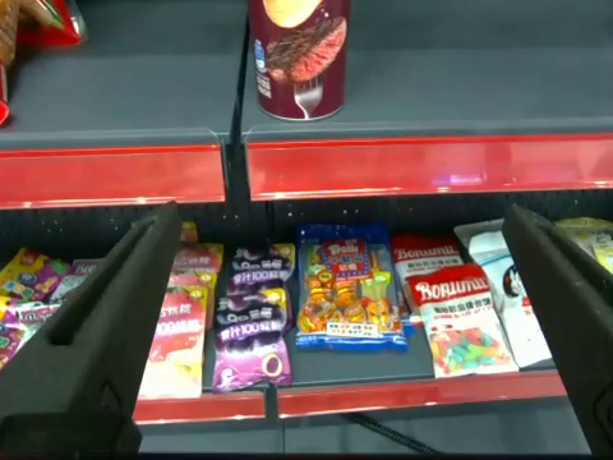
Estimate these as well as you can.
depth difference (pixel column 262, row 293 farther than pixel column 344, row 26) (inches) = 15.2
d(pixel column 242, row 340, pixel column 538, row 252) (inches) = 21.0
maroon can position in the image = column 298, row 58
